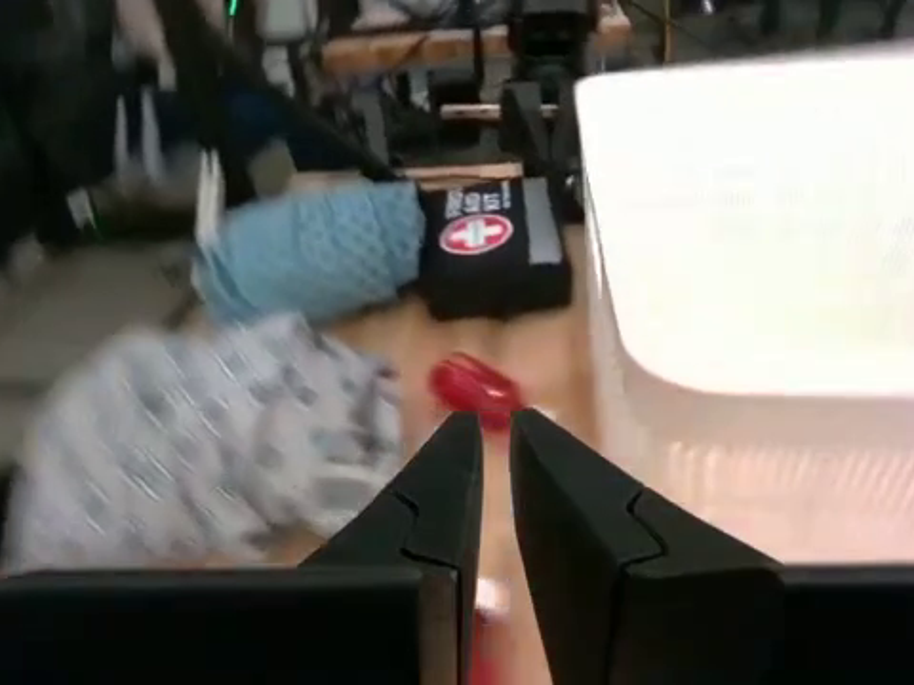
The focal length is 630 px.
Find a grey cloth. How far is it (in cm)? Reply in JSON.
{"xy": [214, 440], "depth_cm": 35.0}
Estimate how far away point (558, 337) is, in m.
0.53
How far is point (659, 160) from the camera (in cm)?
39.7
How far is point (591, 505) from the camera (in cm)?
7.1
